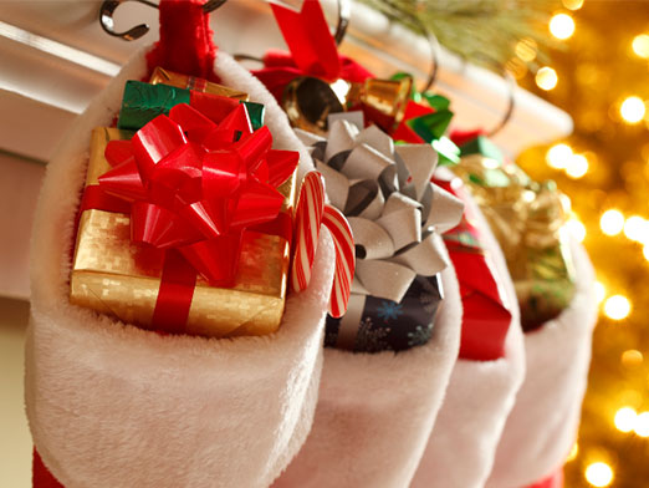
**Would the spot at [250, 385] be more than 0.21 m from the camera in this shot? Reply YES or NO.**
YES

**The red bow on gift at [198, 186] and the decorative gift bow at [386, 204]: distance, in metres?**
0.146

**Please estimate how far the spot at [250, 385] lies from the spot at [14, 325]. (in metres)**
0.267

**How far is the decorative gift bow at [386, 204] from where the picture was taken, in metres?**
0.611

**What is the true 3D distance from the spot at [76, 81] to the spot at [208, 249], in metres?**
0.222

